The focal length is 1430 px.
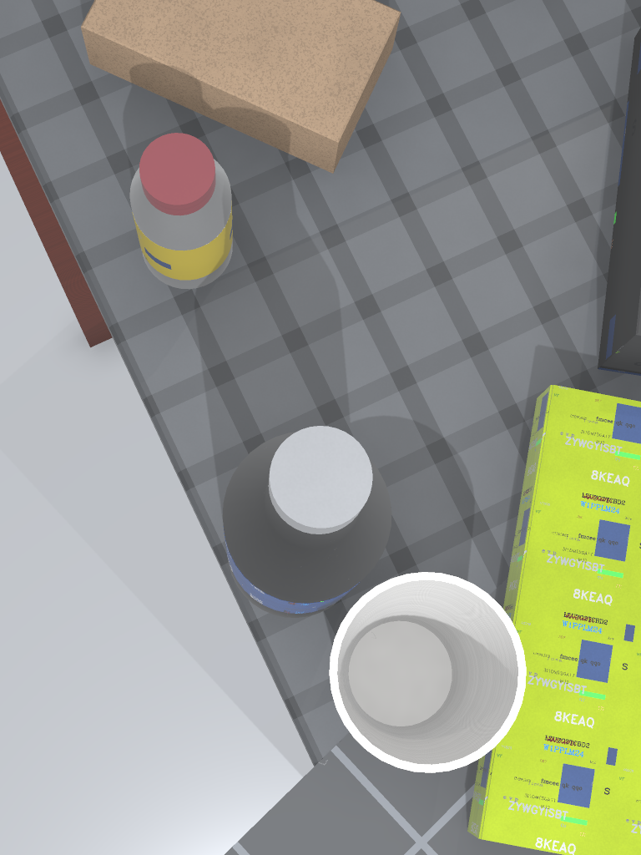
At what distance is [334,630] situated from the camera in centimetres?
63.6

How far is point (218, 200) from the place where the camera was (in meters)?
0.586

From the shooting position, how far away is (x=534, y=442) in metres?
0.642

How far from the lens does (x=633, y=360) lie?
638mm

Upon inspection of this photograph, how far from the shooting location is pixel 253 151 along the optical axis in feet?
2.211

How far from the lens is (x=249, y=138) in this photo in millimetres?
675

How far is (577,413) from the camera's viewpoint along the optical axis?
627mm

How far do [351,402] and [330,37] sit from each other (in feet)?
0.541

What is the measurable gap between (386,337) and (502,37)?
160mm

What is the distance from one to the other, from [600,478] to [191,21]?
27.3 cm

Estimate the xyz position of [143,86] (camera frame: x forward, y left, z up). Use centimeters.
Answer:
(67.3, 8.3, 16.1)

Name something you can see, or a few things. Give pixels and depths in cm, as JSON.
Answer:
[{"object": "box", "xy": [253, 63], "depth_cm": 63.8}]

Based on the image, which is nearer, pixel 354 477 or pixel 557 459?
pixel 354 477

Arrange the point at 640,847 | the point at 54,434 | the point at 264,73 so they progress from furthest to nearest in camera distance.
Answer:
the point at 54,434 → the point at 264,73 → the point at 640,847

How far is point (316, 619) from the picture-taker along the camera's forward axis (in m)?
0.637

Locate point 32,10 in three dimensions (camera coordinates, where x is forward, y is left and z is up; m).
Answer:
(0.681, 0.137, 0.198)

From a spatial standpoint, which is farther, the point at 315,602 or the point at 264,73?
the point at 264,73
